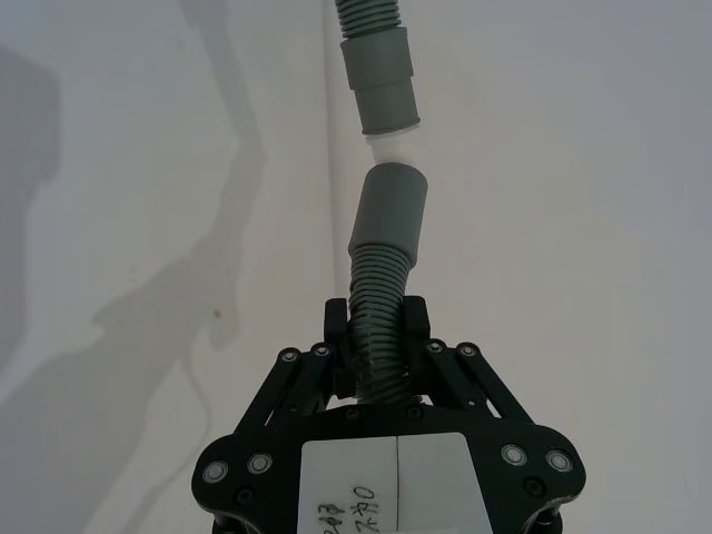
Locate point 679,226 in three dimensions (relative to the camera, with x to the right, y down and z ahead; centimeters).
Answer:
(25.9, -3.3, 34.9)

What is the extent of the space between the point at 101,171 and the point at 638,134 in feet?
1.272

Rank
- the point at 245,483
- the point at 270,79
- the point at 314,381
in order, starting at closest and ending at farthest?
the point at 245,483 → the point at 314,381 → the point at 270,79

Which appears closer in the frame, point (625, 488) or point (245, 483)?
point (245, 483)

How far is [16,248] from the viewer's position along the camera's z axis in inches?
7.67

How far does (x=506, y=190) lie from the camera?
15.46 inches

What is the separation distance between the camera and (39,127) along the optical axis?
0.203 meters

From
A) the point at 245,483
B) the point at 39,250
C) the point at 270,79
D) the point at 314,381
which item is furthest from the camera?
the point at 270,79

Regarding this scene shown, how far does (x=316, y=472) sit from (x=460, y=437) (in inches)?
1.43

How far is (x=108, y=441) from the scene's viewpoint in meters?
0.227

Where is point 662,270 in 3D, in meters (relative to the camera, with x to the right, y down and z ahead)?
(0.250, 0.003, 0.355)

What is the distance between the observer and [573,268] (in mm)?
368

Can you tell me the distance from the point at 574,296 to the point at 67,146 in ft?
1.220

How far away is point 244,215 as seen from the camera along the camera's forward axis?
0.305 metres

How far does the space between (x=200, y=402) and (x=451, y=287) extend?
24.0 centimetres

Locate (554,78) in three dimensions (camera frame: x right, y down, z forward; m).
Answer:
(0.170, -0.163, 0.375)

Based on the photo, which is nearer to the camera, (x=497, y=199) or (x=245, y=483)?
(x=245, y=483)

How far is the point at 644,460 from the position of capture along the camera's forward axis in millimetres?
373

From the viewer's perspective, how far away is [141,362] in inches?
9.52

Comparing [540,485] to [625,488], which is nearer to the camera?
[540,485]

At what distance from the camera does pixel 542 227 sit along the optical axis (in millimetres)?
380

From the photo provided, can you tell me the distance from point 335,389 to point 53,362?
0.147m
